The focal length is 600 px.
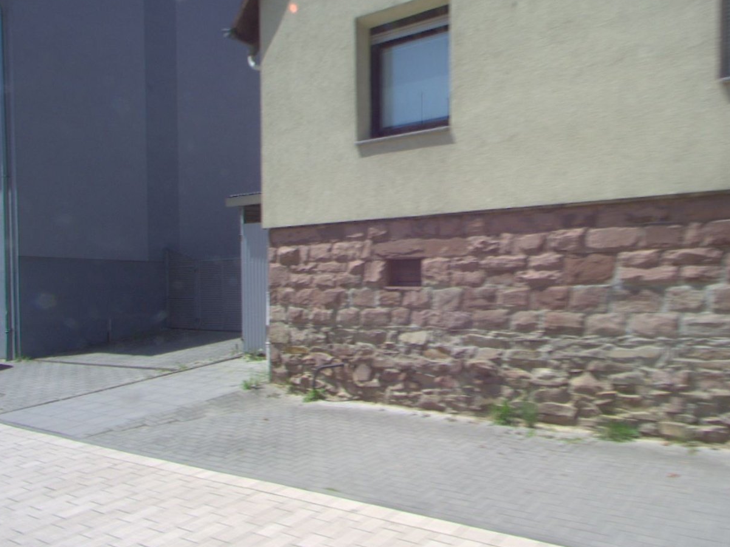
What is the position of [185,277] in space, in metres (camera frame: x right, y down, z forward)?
(-4.08, 0.10, 14.29)

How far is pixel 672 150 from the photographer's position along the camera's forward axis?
190 inches

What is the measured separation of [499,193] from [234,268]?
834 centimetres

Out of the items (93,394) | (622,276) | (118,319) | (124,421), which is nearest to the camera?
(622,276)

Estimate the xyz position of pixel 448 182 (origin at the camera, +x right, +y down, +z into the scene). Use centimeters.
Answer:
(88, -91, 621)

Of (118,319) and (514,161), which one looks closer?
(514,161)

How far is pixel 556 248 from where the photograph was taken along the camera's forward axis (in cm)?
551

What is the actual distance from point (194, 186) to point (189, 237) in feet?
3.98

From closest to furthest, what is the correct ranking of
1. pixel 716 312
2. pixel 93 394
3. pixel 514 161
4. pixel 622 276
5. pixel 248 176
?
pixel 716 312, pixel 622 276, pixel 514 161, pixel 93 394, pixel 248 176

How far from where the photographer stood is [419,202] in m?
6.41

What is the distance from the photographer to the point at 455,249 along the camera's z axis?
20.4 feet

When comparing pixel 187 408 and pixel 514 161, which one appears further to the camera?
pixel 187 408

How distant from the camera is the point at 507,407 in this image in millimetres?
5741

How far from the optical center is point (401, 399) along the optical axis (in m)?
6.62

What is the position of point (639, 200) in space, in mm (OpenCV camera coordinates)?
(2402, -626, 5030)

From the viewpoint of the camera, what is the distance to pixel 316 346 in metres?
7.46

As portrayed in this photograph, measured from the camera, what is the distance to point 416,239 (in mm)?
6522

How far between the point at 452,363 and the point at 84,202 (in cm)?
1002

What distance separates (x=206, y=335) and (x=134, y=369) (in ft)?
10.8

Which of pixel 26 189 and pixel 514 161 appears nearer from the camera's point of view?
pixel 514 161

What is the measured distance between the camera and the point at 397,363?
660 cm

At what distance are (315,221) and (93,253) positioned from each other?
7895 mm

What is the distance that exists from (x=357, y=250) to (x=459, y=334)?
160 cm
